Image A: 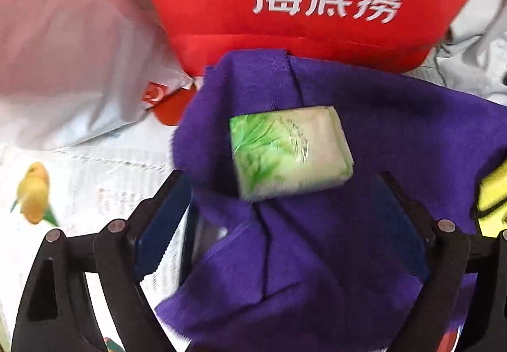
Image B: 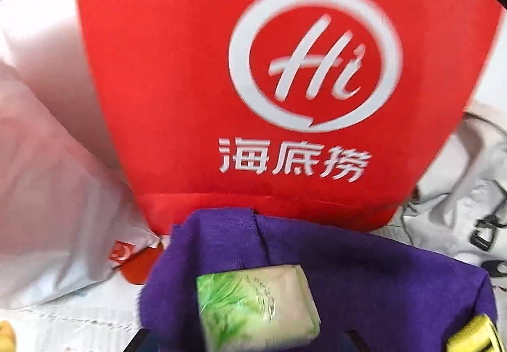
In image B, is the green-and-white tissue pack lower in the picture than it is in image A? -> Yes.
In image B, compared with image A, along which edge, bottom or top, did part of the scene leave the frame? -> Bottom.
